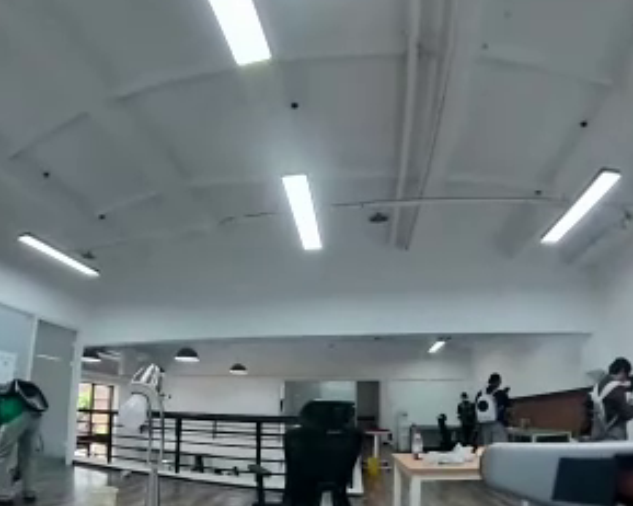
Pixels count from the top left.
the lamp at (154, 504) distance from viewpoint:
0.48 metres.
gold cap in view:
No.
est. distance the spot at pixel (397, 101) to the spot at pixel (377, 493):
4.55 metres.
